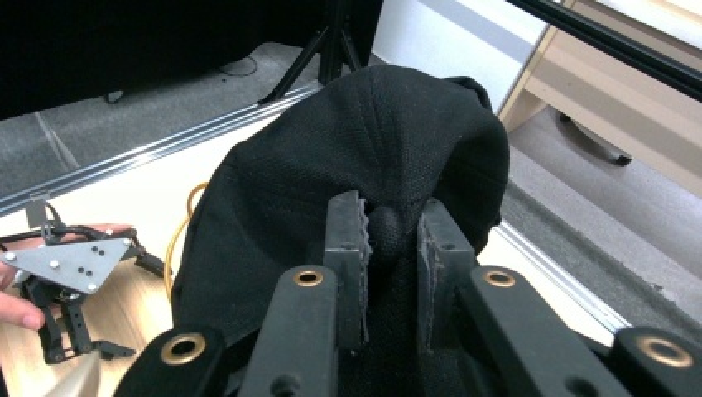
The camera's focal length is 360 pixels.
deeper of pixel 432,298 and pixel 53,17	Pixel 53,17
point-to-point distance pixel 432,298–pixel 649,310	1.573 m
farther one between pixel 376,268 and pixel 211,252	Pixel 211,252
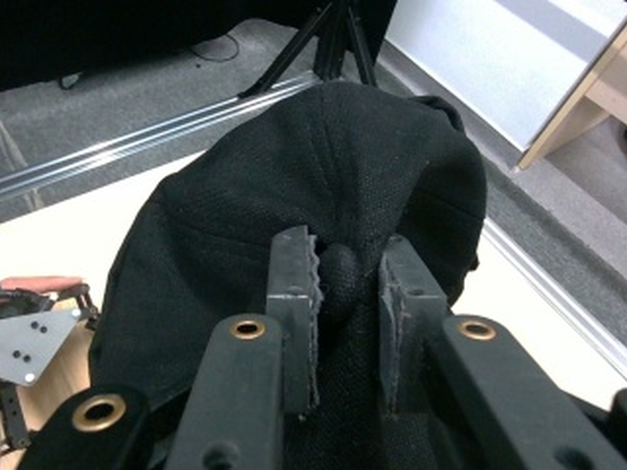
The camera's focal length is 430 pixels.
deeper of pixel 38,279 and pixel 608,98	Pixel 608,98
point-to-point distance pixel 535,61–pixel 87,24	1.375 m
